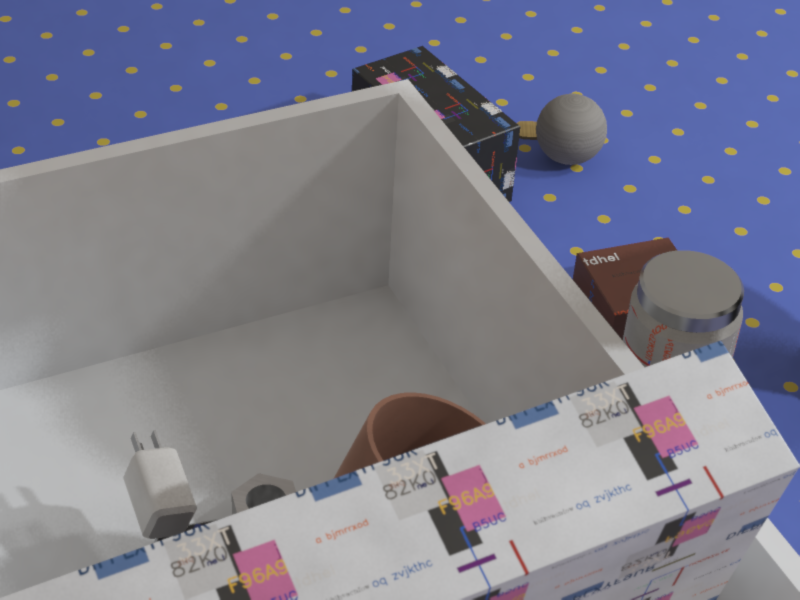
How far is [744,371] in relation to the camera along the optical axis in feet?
3.562

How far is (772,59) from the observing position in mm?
1392

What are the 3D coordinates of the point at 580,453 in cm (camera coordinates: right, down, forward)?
(6.8, 5.8, 58.7)

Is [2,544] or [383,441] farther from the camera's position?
[2,544]

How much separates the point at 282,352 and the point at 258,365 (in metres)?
0.021

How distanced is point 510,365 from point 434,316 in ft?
0.364

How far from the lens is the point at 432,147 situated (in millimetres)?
993

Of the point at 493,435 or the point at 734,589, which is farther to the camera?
the point at 734,589

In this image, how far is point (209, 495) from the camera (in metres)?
0.974

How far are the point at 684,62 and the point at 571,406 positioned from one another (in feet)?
2.770

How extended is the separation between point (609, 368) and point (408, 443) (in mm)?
118

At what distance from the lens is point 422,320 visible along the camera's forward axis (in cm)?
108.7

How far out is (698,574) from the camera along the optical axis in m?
0.654

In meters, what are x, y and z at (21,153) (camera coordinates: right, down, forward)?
(-0.301, -0.116, 1.236)

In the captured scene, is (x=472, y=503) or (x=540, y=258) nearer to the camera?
(x=472, y=503)

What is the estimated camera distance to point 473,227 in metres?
0.966

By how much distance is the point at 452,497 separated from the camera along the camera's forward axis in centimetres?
57.3
